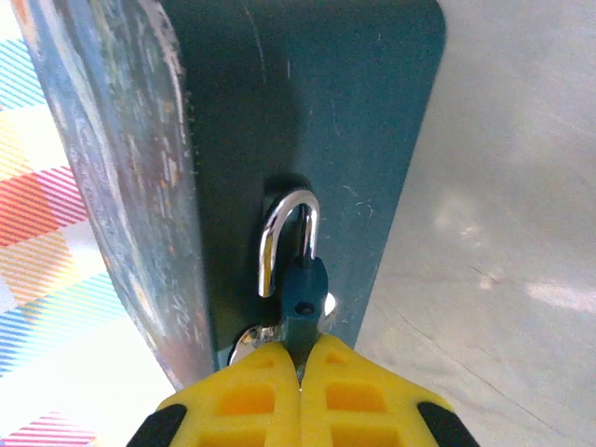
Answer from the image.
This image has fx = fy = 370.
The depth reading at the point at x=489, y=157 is 10 cm.
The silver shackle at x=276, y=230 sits 8 cm from the camera.
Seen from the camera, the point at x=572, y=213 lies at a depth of 9 cm.
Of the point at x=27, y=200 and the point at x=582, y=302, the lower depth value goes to the point at x=582, y=302.
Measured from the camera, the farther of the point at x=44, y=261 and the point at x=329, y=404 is the point at x=44, y=261.
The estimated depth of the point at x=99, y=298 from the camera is 59 cm.
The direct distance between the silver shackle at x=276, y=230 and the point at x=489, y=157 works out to 6 cm.
